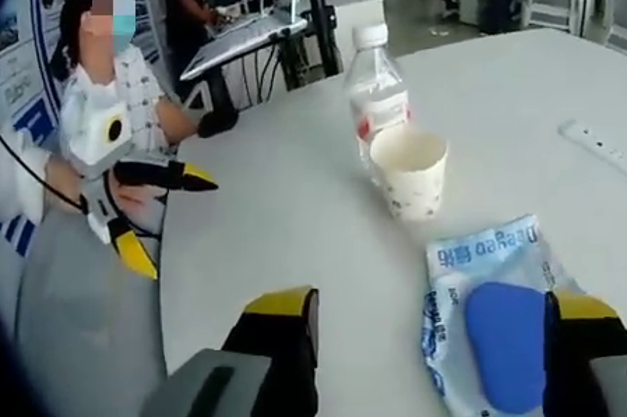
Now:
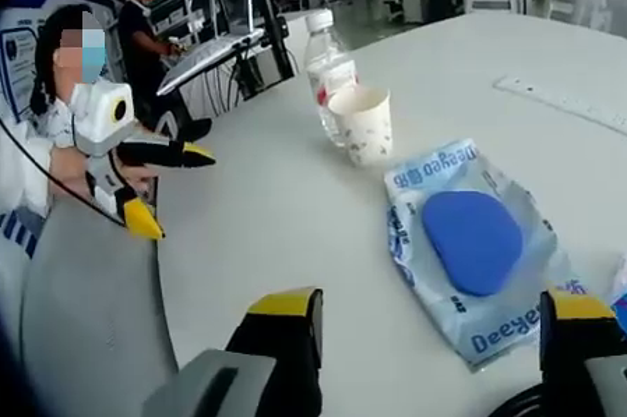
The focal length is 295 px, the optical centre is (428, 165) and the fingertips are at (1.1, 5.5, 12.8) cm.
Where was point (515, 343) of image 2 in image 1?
out of view
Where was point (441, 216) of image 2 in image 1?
[487, 314]
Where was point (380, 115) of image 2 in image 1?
[432, 175]
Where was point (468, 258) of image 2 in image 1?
[507, 369]
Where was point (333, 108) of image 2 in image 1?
[375, 155]
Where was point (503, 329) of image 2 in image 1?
out of view
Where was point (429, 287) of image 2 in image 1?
[460, 400]
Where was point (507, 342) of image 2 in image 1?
out of view
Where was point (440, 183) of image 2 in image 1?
[491, 267]
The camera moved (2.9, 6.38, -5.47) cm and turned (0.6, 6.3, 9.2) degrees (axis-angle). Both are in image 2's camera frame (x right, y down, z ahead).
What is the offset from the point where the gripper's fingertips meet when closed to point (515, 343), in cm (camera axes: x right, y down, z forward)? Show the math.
Match in image 1: out of view, so can't triangulate
Depth ≈ 15.4 cm
Right of the camera ≈ 5.5 cm
Down from the camera ≈ 11.2 cm
From the fingertips = (right, down, depth) - fingertips = (5.5, 11.2, 15.4) - (1.1, 5.5, 12.8) = (4.4, 5.7, 2.6) cm
Is that point where the fingertips would close? no
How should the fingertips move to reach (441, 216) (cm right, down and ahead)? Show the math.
Match in image 1: (487, 314)
Lens distortion: too large to triangulate
Depth ≈ 25.8 cm
Right of the camera ≈ 1.2 cm
Down from the camera ≈ 4.6 cm
From the fingertips = (right, down, depth) - fingertips = (1.2, 4.6, 25.8) - (1.1, 5.5, 12.8) = (0.1, -0.9, 13.0) cm
Is that point where the fingertips would close? no
